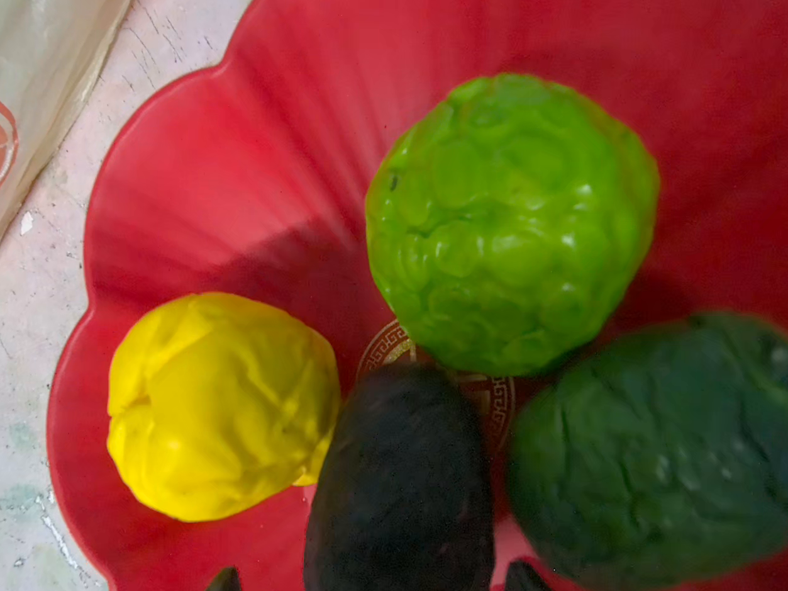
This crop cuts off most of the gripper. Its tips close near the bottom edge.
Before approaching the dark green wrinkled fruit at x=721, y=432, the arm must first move 2.6 inches right and 1.5 inches up.
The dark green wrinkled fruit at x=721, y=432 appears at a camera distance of 3.1 inches.
